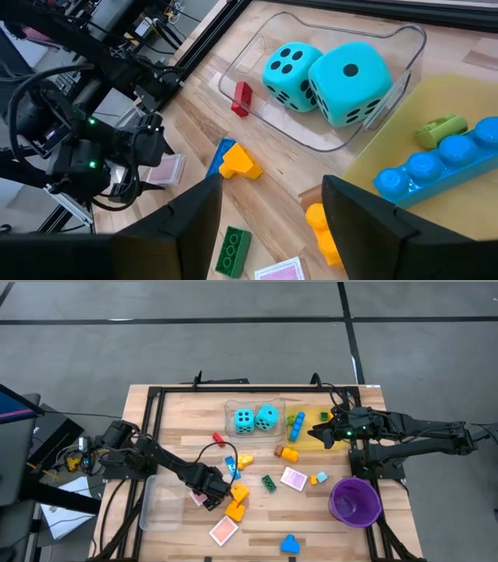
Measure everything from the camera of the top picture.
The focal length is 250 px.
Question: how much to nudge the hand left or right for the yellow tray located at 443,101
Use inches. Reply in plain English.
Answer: Relative to the jaws, the side-to-side position of the yellow tray located at 443,101 is 8.3 in to the right.

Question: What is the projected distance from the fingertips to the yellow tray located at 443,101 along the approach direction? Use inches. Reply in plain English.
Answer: Looking down the gripper's axis, the fingertips are behind the yellow tray located at 443,101 by 7.4 in.

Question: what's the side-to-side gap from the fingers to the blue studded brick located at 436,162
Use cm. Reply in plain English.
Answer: The left/right gap between the gripper fingers and the blue studded brick located at 436,162 measures 16.6 cm to the right.

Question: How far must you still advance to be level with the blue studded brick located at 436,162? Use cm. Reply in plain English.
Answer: The approach-axis offset between the TCP and the blue studded brick located at 436,162 is 12.0 cm.

